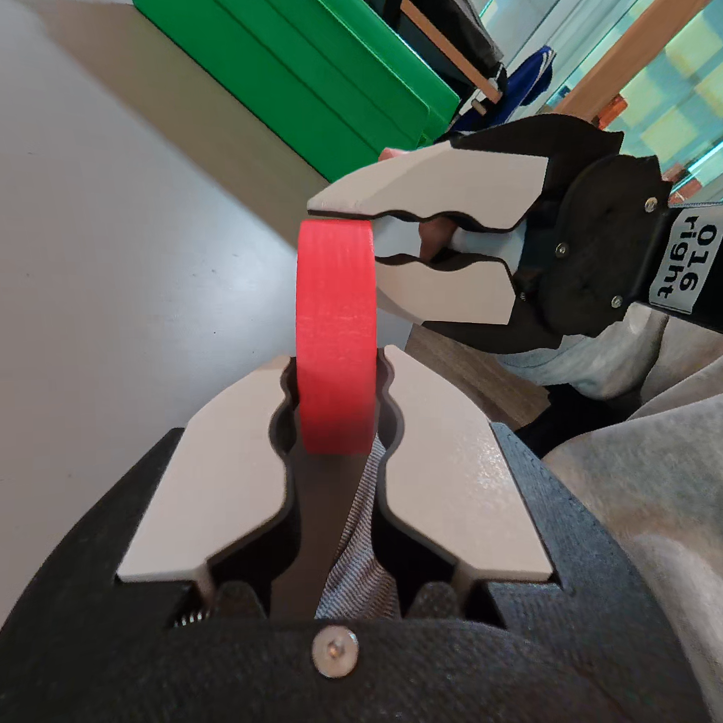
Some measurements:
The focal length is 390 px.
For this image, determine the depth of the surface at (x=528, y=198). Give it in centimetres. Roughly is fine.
roughly 16 cm
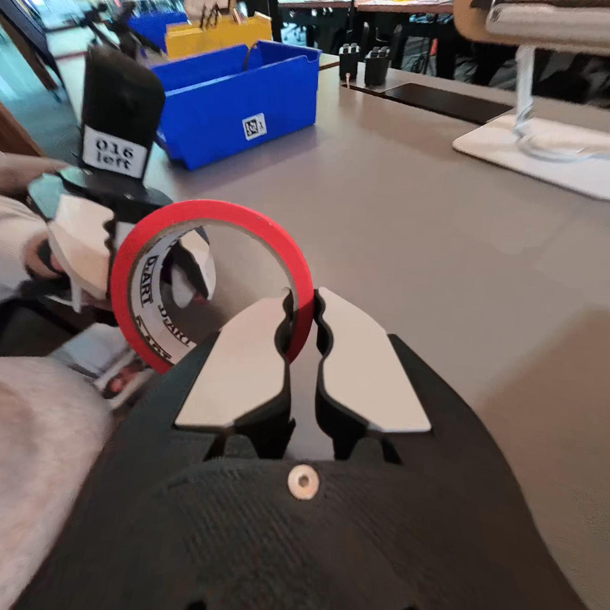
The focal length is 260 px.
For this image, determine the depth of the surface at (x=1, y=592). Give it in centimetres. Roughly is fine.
roughly 14 cm
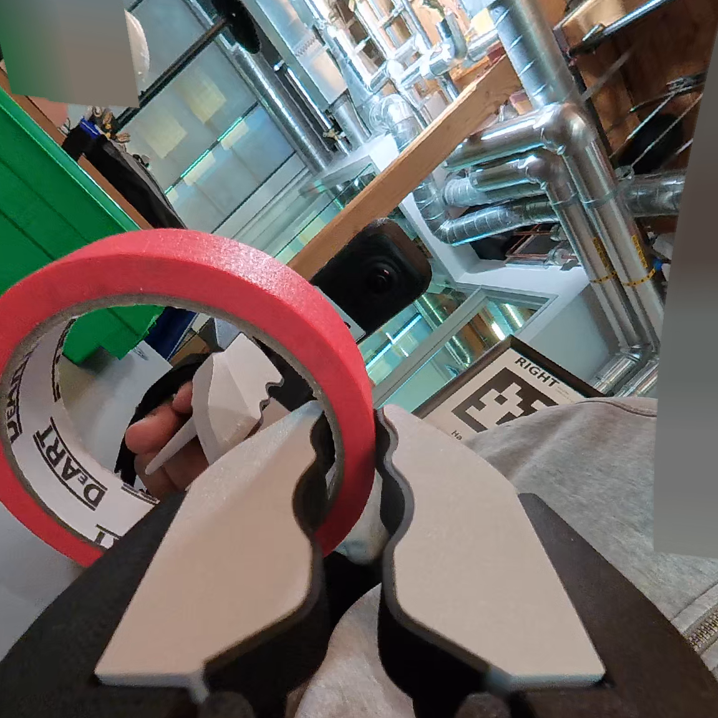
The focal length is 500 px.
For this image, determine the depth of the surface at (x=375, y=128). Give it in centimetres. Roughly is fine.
roughly 471 cm
